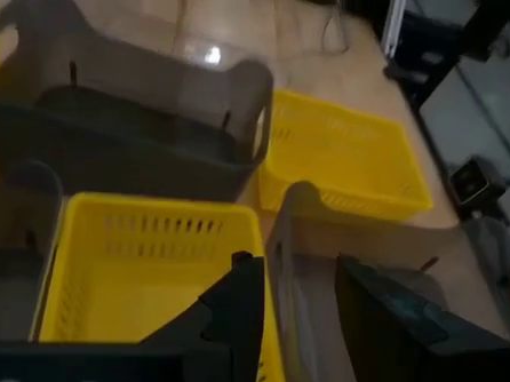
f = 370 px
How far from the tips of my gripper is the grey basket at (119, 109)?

Right now, the grey basket at (119, 109) is 31.2 cm from the gripper tips.

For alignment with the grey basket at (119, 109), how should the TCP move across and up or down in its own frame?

Aligning the claw with the grey basket at (119, 109) in the tool frame takes 15.6 cm to the left and 2.5 cm up.

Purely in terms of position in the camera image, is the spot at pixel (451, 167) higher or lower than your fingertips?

In the camera image, the spot at pixel (451, 167) appears higher than the fingertips.

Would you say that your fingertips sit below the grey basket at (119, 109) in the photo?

Yes.

